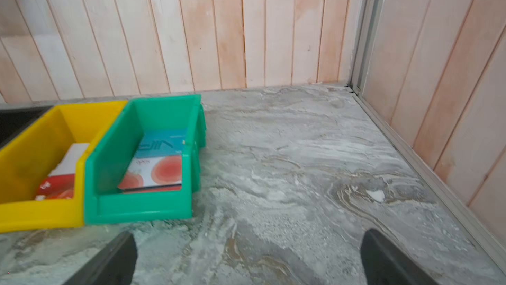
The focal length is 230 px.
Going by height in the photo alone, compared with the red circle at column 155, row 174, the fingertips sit lower.
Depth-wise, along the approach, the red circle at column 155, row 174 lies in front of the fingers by 193 millimetres.
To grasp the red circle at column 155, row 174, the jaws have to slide left.
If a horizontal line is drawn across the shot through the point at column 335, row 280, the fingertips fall above it.
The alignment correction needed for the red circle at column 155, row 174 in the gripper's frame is 126 millimetres left and 133 millimetres down.
